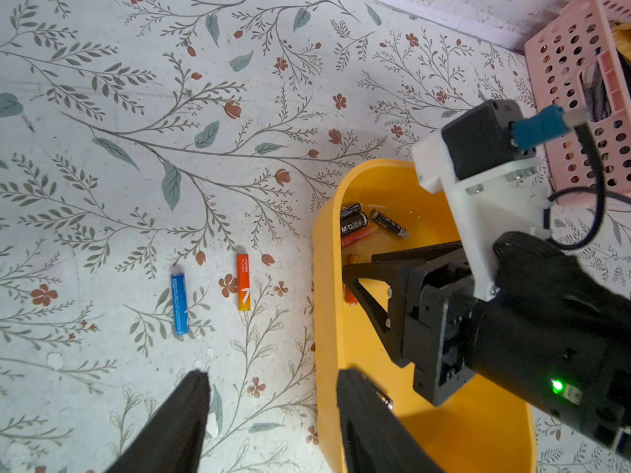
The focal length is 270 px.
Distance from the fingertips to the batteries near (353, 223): 0.179 m.
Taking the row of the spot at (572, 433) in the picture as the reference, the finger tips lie above it.
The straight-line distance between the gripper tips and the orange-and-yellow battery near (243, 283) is 0.124 m.
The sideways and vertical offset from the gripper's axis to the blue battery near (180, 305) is 0.075 m to the left and 0.046 m down.
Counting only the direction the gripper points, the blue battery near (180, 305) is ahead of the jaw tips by 0.092 m.
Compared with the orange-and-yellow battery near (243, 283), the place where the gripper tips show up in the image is lower.
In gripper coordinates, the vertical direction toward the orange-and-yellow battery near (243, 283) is down.
